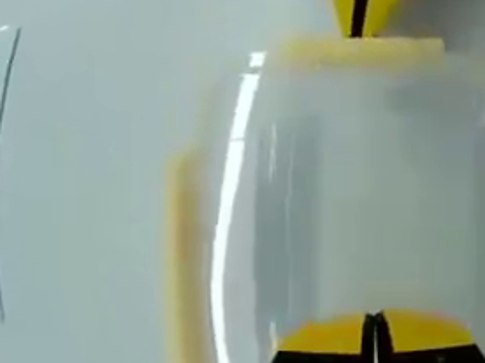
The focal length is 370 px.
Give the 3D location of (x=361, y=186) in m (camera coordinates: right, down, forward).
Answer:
(0.065, 0.003, 0.198)

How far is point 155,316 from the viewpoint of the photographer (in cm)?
24.1

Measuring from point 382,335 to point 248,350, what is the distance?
0.14m

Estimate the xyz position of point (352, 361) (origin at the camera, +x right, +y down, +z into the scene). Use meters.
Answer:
(0.022, 0.042, 0.076)

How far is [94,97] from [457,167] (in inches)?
10.22

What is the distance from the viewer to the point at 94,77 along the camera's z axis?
272 millimetres

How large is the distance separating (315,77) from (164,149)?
0.11m

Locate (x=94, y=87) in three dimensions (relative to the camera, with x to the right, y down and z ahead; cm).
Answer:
(-12.2, -6.8, 27.1)

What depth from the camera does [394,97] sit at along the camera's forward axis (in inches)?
7.60

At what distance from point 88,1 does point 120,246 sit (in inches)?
8.16

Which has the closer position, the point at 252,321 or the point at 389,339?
the point at 389,339

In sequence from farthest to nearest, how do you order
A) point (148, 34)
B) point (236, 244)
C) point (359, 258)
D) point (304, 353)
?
point (148, 34), point (236, 244), point (359, 258), point (304, 353)

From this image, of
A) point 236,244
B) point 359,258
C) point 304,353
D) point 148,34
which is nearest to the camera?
point 304,353

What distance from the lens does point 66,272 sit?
0.898 feet

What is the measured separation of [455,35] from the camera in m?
0.18

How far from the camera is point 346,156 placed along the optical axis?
201 mm

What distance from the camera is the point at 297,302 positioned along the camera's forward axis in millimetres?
208

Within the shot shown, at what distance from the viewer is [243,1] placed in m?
0.23

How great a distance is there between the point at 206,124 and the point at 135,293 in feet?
0.41

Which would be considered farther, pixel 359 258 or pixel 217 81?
pixel 217 81

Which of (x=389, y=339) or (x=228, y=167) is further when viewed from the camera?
(x=228, y=167)

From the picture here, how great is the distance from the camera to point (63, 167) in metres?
0.28

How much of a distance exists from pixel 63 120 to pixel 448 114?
28.5cm
